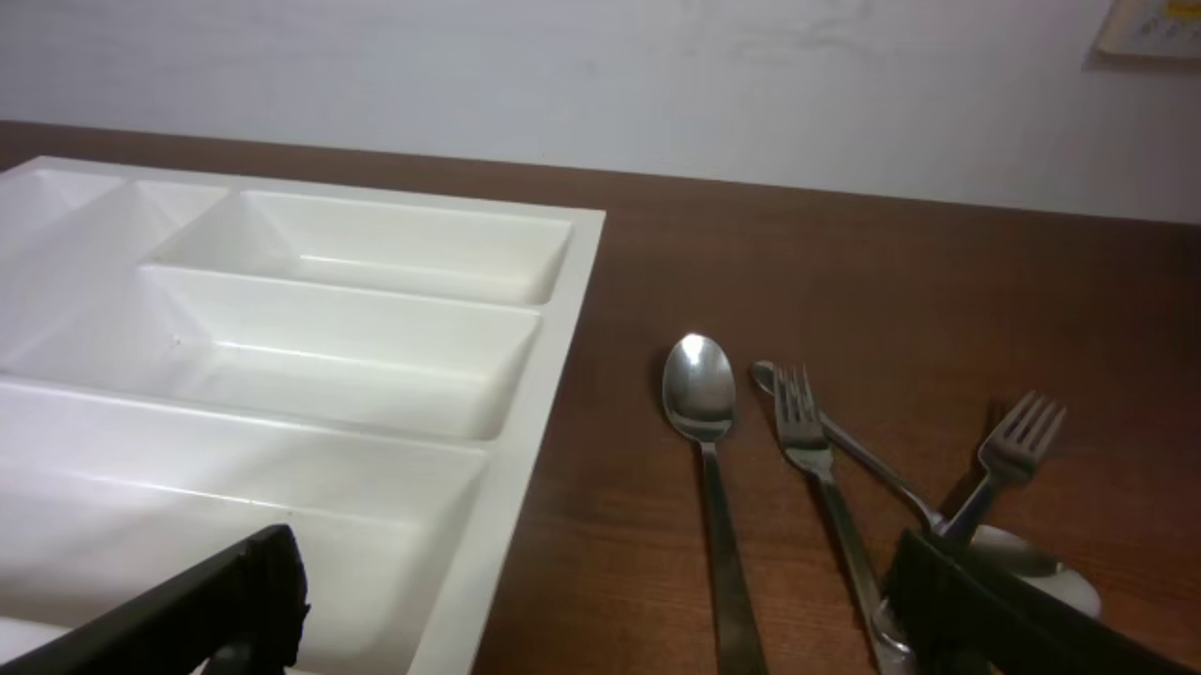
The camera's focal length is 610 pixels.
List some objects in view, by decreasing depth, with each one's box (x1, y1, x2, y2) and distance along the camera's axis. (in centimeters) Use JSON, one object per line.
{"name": "white cutlery tray", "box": [0, 158, 604, 675], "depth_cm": 35.6}
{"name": "silver metal spoon", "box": [662, 334, 768, 675], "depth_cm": 33.0}
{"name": "silver metal fork", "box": [773, 368, 914, 675], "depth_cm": 32.5}
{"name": "silver metal fork", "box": [942, 392, 1066, 544], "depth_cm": 32.0}
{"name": "silver metal spoon", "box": [751, 360, 1102, 619], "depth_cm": 26.1}

